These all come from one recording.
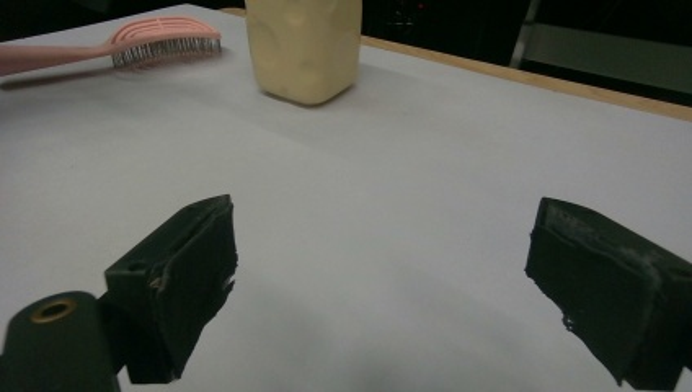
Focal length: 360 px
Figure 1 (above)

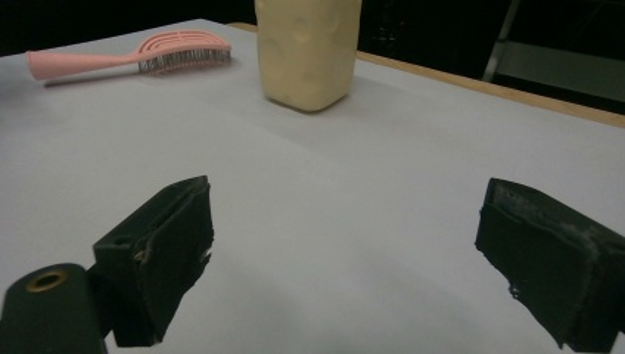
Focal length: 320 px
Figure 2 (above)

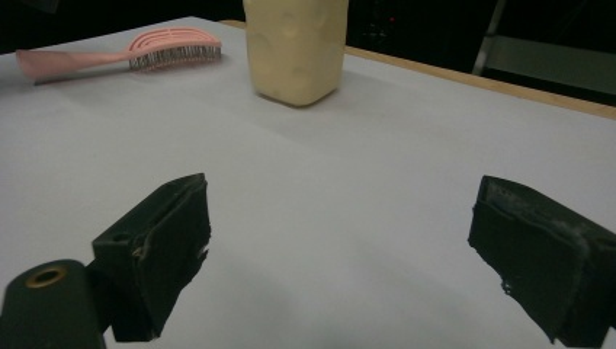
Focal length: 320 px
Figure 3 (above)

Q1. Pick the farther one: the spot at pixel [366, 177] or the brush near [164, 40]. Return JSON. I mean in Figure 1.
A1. {"result": "brush near [164, 40]"}

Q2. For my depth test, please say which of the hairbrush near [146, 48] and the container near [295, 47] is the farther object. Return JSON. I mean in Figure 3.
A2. {"result": "hairbrush"}

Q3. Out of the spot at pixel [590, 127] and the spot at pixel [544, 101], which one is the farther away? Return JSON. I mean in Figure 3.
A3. {"result": "spot at pixel [544, 101]"}

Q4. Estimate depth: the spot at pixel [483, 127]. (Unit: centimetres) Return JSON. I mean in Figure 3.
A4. {"result_cm": 30.3}

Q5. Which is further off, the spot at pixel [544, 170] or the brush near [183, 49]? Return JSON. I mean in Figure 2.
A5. {"result": "brush near [183, 49]"}

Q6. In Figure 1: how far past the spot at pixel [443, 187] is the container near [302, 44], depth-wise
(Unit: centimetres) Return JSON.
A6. {"result_cm": 4.3}

